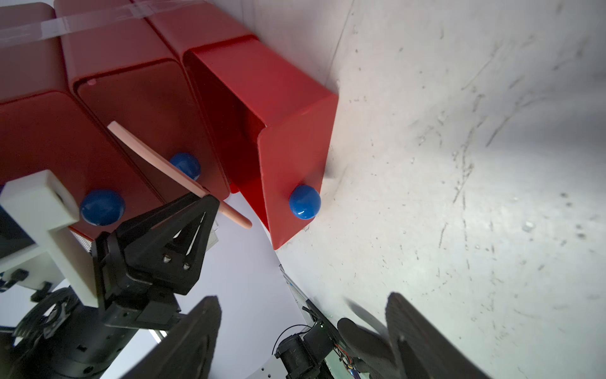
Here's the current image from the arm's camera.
Straight-line range from the fingertips to the blue ball knob at (304, 200): 10.4 cm.
